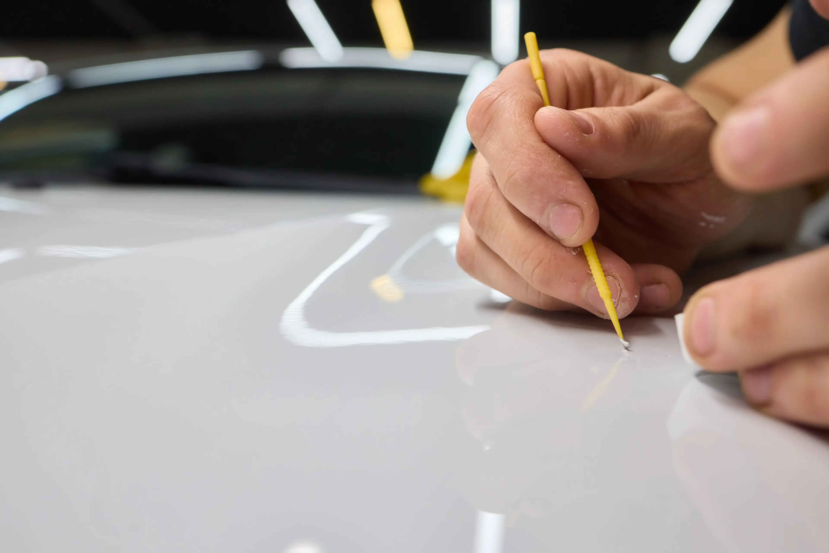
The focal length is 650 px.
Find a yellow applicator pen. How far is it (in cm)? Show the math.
Pixel: (589, 244)
Edge pixels: (526, 35), (626, 348)
Size in pixels = √((626 - 526)² + (348 - 35)²) = 329 px
Actual size ≈ 9.7 cm
Depth = focal length · actual size / size in pixels = 650 · 9.7 / 329 = 19.2 cm
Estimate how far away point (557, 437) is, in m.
0.145
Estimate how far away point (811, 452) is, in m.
0.140
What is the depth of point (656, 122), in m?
0.201
